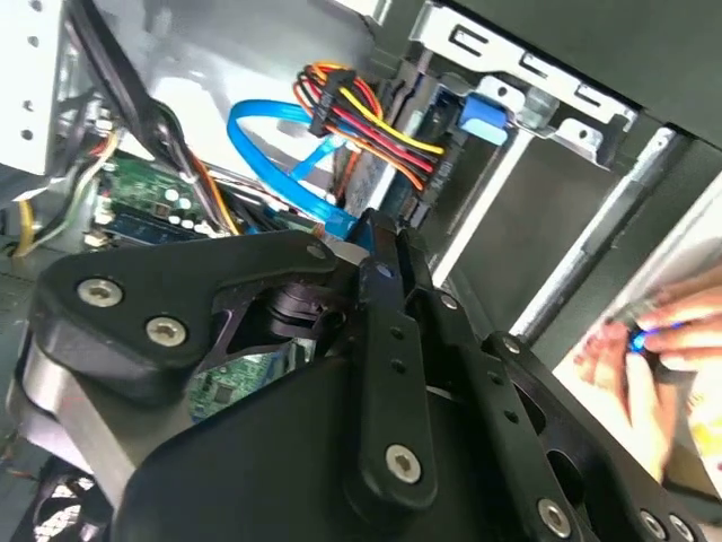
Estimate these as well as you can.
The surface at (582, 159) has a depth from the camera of 8in.
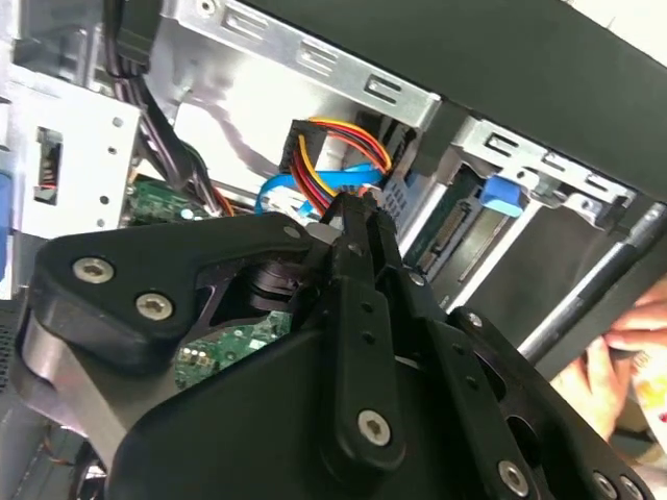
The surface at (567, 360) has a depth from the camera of 8in.
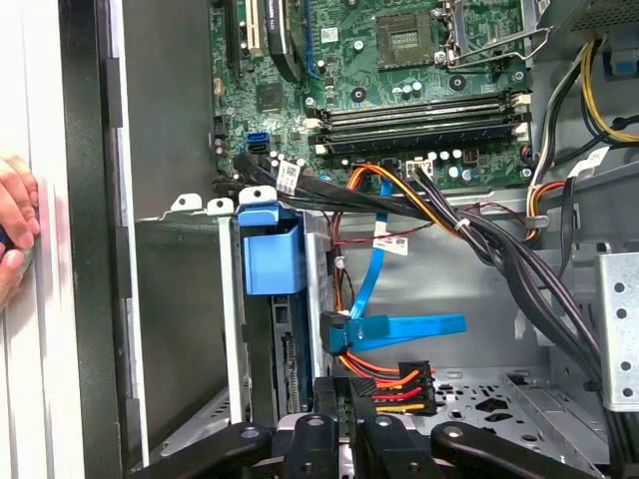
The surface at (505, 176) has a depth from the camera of 12in.
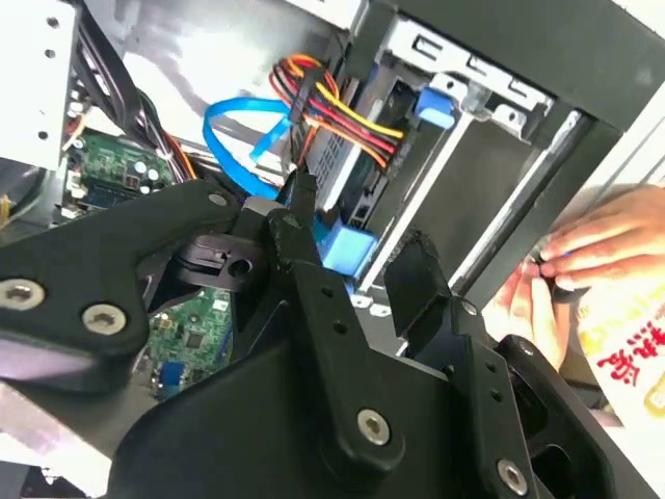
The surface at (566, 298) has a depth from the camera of 17in.
